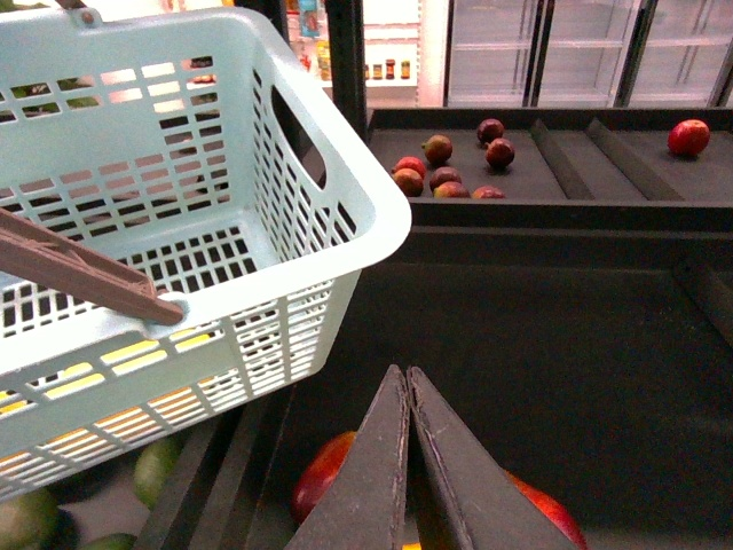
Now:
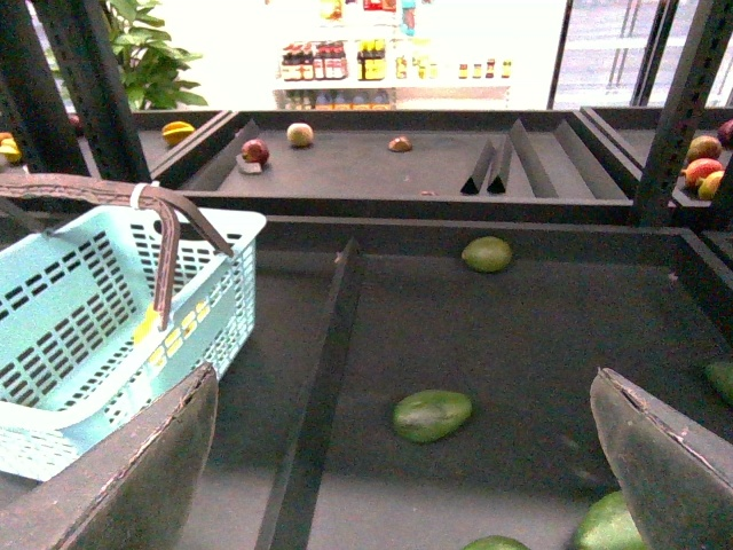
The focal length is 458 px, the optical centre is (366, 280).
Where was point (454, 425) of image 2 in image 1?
hidden
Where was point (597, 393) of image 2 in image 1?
on the gripper
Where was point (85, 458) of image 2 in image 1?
on the gripper
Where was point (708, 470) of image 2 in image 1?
on the gripper
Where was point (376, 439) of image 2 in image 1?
hidden
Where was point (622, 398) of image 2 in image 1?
on the gripper
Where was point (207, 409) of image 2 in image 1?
on the gripper
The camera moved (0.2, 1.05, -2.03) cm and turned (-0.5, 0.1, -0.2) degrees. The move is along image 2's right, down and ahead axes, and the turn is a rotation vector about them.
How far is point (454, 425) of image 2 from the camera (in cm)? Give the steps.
Same point in image 1: hidden, so can't triangulate
Depth by eye ≈ 54.4 cm
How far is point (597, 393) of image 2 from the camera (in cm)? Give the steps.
Same point in image 1: it moves with the camera, so can't triangulate
Depth by eye ≈ 9.8 cm
